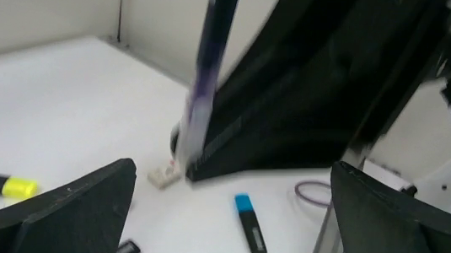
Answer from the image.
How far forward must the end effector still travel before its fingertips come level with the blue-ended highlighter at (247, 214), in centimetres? About 14 centimetres along the axis.
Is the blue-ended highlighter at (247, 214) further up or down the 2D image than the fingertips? In the 2D image, the blue-ended highlighter at (247, 214) appears further down.
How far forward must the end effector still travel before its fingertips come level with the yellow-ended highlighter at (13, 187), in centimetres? About 13 centimetres along the axis.
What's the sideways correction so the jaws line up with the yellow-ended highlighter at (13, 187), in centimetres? It's 29 centimetres to the left.
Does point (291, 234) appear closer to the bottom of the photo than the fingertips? Yes.
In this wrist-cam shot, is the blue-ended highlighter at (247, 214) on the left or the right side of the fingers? From what I can see, right.
